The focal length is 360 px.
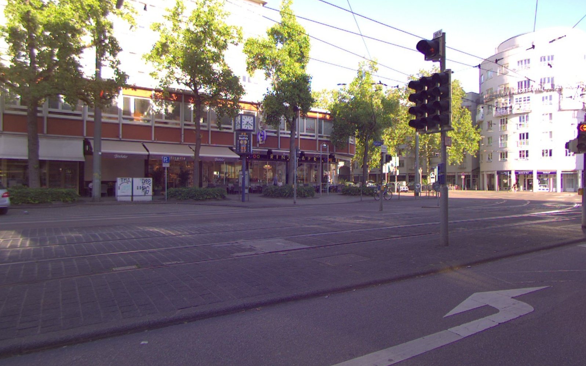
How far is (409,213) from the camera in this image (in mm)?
14187

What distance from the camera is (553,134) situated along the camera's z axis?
5791 cm

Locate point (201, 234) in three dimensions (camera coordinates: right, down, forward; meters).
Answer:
(-2.18, 1.16, 8.50)

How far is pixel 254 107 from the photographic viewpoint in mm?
31783

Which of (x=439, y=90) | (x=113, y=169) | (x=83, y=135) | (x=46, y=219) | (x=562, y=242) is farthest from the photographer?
(x=113, y=169)

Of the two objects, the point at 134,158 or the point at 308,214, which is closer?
the point at 308,214

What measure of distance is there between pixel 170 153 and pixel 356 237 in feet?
66.9

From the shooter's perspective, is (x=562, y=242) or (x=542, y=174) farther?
(x=542, y=174)

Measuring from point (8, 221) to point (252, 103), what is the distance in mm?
22368

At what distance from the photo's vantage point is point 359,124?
33.8 meters

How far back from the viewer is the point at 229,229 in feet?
31.0

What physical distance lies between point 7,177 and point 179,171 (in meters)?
11.3

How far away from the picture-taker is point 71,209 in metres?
16.5

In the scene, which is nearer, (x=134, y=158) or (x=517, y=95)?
(x=134, y=158)

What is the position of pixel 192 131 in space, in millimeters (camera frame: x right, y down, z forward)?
(-8073, -3953, 28659)

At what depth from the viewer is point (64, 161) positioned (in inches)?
1024

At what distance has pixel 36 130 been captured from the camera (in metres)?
22.8

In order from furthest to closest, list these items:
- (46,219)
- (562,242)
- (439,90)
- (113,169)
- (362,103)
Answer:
(362,103) → (113,169) → (46,219) → (562,242) → (439,90)

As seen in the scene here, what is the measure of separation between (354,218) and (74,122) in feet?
68.9

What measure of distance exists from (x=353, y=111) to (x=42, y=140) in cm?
2362

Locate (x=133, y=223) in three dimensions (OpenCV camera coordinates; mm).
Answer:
(-4687, 1135, 10489)

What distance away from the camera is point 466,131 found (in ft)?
209

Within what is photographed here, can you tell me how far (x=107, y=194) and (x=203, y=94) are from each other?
9.64 m
